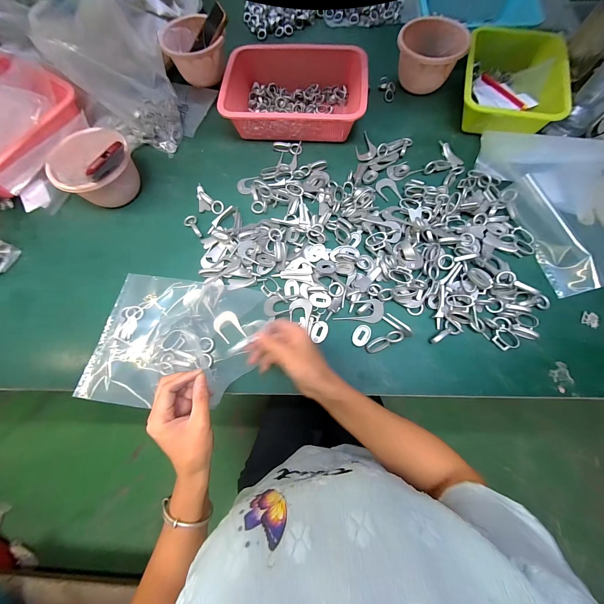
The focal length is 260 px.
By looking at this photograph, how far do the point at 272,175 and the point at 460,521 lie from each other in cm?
59.8

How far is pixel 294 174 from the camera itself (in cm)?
55.0

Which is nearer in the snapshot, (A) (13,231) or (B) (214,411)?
(A) (13,231)

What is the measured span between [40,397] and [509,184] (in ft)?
5.732

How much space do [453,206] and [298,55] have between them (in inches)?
20.18

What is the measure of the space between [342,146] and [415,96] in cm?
23.9

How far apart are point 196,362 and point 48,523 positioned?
1.287 meters

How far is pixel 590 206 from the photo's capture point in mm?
496

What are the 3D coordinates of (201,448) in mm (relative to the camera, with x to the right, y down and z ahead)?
(-111, 162, 284)

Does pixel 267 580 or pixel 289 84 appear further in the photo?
pixel 289 84

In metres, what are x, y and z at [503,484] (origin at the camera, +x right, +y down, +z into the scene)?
(0.803, 0.729, 1.021)

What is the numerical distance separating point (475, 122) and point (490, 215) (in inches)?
10.02

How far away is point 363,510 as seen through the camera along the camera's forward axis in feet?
0.668

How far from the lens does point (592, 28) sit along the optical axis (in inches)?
22.22

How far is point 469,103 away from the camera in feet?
1.794

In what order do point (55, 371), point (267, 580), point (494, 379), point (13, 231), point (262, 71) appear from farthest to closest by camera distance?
1. point (262, 71)
2. point (13, 231)
3. point (55, 371)
4. point (494, 379)
5. point (267, 580)

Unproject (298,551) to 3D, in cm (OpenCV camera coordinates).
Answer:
(-0.3, 18.5, 19.0)

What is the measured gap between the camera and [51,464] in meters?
1.064

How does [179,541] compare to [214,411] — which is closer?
[179,541]

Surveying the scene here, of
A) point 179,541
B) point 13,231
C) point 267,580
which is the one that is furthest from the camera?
point 13,231

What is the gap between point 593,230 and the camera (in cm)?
50.0

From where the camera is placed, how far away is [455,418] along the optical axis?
1.197m

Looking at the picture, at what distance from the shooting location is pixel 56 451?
107.5 centimetres
